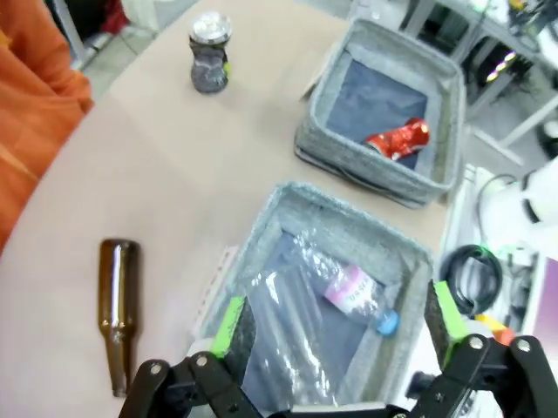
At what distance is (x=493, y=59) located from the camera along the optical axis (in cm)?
141.8

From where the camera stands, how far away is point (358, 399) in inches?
13.46

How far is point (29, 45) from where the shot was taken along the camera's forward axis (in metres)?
0.352

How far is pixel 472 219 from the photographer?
619 millimetres

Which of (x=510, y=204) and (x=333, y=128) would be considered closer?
(x=333, y=128)

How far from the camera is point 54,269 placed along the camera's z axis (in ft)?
1.161

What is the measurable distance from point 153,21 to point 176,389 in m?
2.020

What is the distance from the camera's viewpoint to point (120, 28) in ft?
5.188

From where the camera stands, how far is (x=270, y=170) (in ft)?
1.452

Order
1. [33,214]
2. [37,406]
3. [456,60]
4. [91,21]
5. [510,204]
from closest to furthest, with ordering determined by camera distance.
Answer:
[37,406]
[33,214]
[510,204]
[456,60]
[91,21]

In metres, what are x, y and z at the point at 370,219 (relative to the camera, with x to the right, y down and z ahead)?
(0.103, 0.007, 0.347)

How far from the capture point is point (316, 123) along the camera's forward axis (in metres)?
0.369

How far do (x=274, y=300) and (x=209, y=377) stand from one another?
0.918 feet

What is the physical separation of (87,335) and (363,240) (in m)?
0.375

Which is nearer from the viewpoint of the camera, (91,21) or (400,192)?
(400,192)

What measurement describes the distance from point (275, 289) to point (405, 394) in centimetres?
37.5

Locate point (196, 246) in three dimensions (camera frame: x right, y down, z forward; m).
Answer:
(-0.106, 0.042, 0.395)

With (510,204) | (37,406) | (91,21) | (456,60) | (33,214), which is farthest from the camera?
(91,21)

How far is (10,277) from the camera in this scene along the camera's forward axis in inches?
13.22

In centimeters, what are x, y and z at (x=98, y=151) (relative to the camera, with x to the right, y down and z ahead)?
(-27.2, -9.4, 41.6)

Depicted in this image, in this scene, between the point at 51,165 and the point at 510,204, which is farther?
the point at 510,204

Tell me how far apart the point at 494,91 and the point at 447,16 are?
0.687 m

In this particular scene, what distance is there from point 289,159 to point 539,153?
2.206 meters
